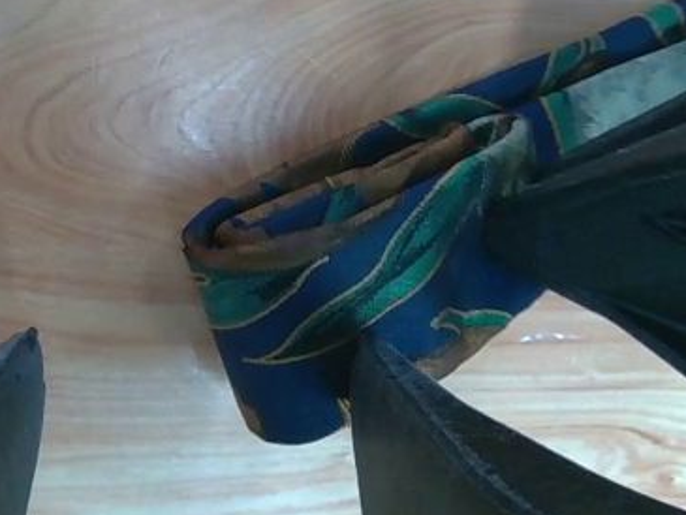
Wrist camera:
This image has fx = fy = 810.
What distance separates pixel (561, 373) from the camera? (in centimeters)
From the lens, pixel (561, 373) is about 22 centimeters away.

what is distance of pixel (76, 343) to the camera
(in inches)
The distance from the camera to pixel (76, 343) is 6 inches.

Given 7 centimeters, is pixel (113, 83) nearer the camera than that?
nope

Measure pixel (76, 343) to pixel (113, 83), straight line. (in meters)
The distance from pixel (76, 343) to pixel (113, 83) is 0.05 meters.

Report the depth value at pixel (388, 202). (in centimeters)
Relative to the camera, pixel (388, 202) sits at a depth of 15 centimeters.

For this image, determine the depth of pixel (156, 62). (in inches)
In this image, the depth of pixel (156, 62) is roughly 6 inches.

